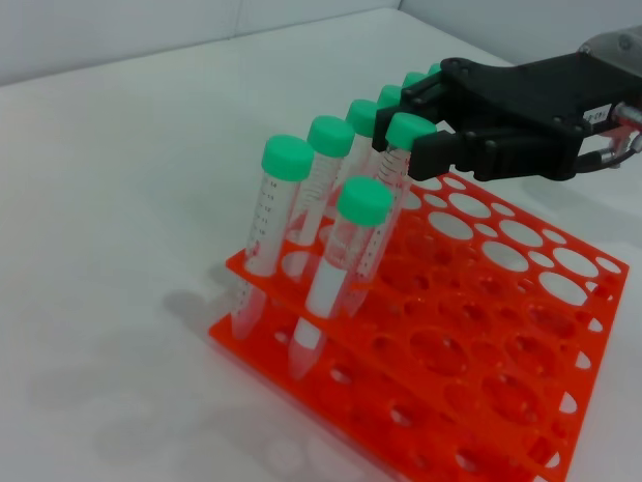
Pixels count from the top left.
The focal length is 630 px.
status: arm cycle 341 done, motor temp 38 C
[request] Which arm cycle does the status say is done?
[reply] Cycle 341
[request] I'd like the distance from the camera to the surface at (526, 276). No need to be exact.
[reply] Measured from the camera, the surface at (526, 276) is 374 mm away.
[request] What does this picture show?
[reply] A black robotic gripper at a green-capped tube in a red rack on a white surface.
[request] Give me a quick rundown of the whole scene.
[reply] A red rack with round holes sits on a white surface, holding several clear tubes with green caps along one side. A black gripper reaches in from the right and is at one of the tubes. Most of the rack's other holes are empty.
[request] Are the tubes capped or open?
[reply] Capped
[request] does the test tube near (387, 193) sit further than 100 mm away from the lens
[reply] Yep
